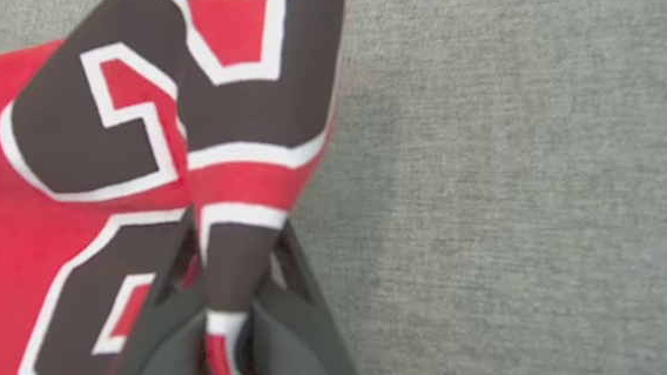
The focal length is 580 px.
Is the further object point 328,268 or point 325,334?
point 328,268

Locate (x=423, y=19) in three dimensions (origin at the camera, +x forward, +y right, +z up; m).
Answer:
(0.160, 0.023, 0.045)

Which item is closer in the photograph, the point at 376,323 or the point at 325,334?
the point at 325,334

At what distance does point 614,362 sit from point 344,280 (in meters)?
0.057

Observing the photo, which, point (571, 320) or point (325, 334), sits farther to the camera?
point (571, 320)

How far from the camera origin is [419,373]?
13.6cm

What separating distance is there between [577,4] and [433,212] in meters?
0.064

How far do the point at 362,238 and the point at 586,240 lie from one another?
48 mm

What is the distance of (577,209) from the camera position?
0.142 meters

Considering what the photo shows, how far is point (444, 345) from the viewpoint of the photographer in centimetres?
13.7

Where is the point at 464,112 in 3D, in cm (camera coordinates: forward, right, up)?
(15.1, 3.1, 1.8)

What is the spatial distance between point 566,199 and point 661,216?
18 millimetres

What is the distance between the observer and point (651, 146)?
14.5 centimetres

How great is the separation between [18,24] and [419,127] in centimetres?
13.8

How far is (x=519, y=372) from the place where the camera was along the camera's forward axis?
135 millimetres

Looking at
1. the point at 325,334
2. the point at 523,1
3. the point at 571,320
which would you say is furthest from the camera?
the point at 523,1

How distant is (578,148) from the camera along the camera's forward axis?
146 mm

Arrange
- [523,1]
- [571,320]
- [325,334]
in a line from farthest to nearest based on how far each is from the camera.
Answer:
[523,1], [571,320], [325,334]

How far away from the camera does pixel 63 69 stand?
105 millimetres

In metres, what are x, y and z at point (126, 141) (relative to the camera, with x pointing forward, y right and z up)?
(0.108, -0.040, 0.009)

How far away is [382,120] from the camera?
0.153m

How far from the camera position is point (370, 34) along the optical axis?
16.1cm

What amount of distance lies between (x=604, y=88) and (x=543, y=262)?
0.145ft
